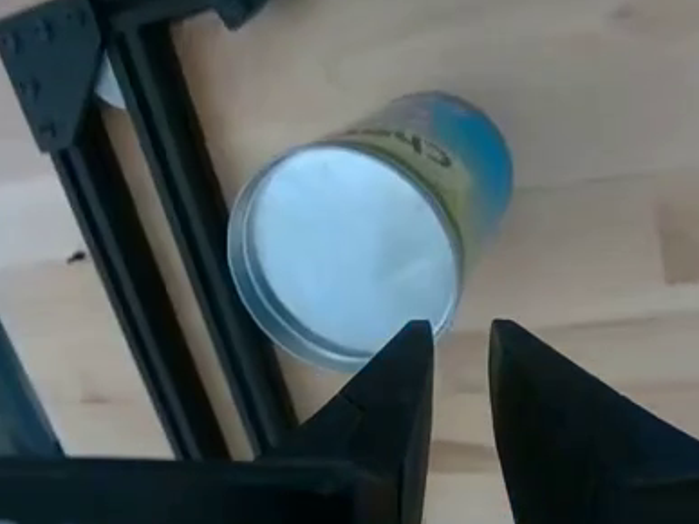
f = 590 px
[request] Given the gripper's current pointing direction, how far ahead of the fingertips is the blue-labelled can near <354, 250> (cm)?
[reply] Approx. 4.7cm.
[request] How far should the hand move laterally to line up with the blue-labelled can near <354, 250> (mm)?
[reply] Left 23mm.
